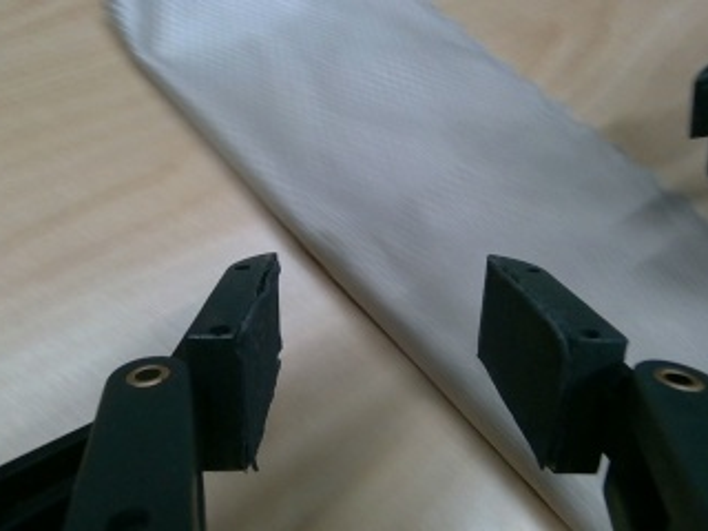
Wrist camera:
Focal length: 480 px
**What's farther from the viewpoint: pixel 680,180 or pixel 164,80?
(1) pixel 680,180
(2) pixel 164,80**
1

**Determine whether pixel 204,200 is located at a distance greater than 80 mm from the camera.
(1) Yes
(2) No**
1

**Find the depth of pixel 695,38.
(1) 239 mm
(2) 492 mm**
1

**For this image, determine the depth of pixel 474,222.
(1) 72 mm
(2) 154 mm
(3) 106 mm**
2

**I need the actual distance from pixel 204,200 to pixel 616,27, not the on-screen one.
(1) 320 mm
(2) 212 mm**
2

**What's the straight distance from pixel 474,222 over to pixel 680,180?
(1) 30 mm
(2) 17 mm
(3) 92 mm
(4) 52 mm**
3

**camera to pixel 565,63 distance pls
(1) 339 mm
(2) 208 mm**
2

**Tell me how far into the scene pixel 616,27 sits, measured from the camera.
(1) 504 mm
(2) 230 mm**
2

